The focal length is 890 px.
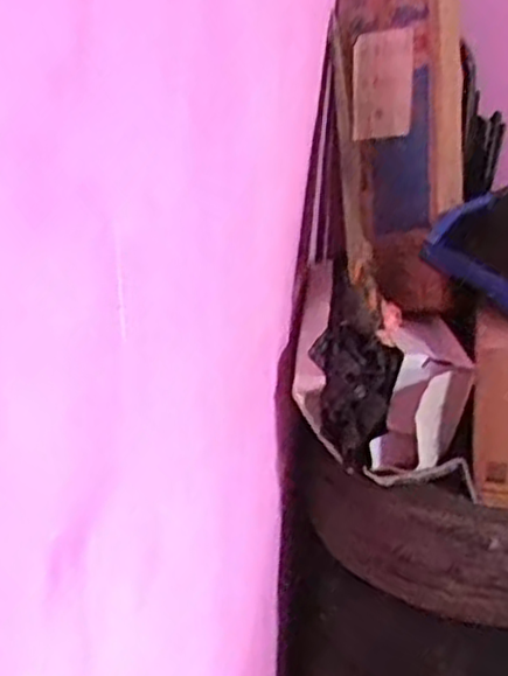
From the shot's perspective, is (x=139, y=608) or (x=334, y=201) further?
(x=334, y=201)

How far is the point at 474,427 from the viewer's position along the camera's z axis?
3.910ft

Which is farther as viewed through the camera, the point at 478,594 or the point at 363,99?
the point at 363,99

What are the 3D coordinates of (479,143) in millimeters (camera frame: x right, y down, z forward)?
(375, -321, 1504)

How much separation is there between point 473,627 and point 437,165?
0.660m

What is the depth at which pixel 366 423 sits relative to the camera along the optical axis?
46.81 inches

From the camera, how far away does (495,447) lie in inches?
46.61

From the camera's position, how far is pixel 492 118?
147.8 centimetres

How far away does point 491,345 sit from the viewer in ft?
3.770

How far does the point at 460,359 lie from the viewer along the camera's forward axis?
1209mm

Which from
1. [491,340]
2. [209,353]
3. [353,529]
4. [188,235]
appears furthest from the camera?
[353,529]

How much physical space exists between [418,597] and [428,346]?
362 mm

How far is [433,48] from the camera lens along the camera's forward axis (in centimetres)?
135.0

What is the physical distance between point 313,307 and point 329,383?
0.408ft

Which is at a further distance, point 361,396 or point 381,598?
point 381,598

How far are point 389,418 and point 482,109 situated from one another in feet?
1.962

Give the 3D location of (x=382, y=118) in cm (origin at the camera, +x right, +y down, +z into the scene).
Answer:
(19.2, -32.5, 135.6)

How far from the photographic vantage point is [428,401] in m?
1.170

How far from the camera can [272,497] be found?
1172mm

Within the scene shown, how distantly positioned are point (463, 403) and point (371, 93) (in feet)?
1.605

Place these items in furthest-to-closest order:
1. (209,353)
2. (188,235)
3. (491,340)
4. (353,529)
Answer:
1. (353,529)
2. (491,340)
3. (209,353)
4. (188,235)

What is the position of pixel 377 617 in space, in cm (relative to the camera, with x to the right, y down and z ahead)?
(18.6, 41.8, 129.7)

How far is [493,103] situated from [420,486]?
0.641 metres
